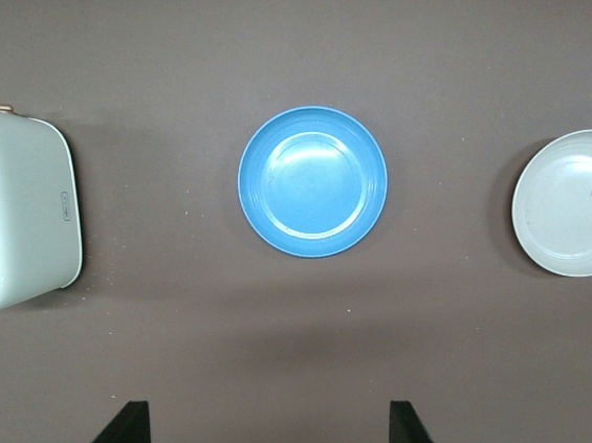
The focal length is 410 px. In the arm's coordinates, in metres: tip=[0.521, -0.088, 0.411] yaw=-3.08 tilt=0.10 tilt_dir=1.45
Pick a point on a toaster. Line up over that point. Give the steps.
Toaster: at (21, 215)
Where the gripper would land: (294, 245)
Gap right in the image ≈ -0.297 m
Gap up in the image ≈ 0.057 m
Image right, in the arm's axes = (cos(yaw), sin(yaw)) = (cos(-3.08), sin(-3.08)) = (-0.998, -0.062)
Image up, in the arm's axes = (-sin(yaw), cos(yaw)) = (0.062, -0.998)
Move = gap right * image right + gap up * image up = -0.297 * (-0.998, -0.062) + 0.057 * (0.062, -0.998) = (0.300, -0.038) m
Target = tip + move = (0.521, -0.088) + (0.300, -0.038) = (0.821, -0.126) m
Distance to move = sqrt(0.300^2 + (-0.038)^2) = 0.302 m
Lined up before moving (within 0.02 m)? 0.302 >= 0.02, so no
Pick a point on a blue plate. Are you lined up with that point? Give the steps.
Blue plate: at (312, 180)
Where the gripper would land: (294, 245)
Gap right in the image ≈ 0.026 m
Gap up in the image ≈ 0.089 m
Image right, in the arm's axes = (cos(yaw), sin(yaw)) = (cos(-3.08), sin(-3.08)) = (-0.998, -0.062)
Image up, in the arm's axes = (-sin(yaw), cos(yaw)) = (0.062, -0.998)
Move = gap right * image right + gap up * image up = 0.026 * (-0.998, -0.062) + 0.089 * (0.062, -0.998) = (-0.020, -0.090) m
Target = tip + move = (0.521, -0.088) + (-0.020, -0.090) = (0.501, -0.178) m
Distance to move = sqrt((-0.020)^2 + (-0.090)^2) = 0.092 m
Lined up (within 0.02 m)? 0.092 >= 0.02, so no
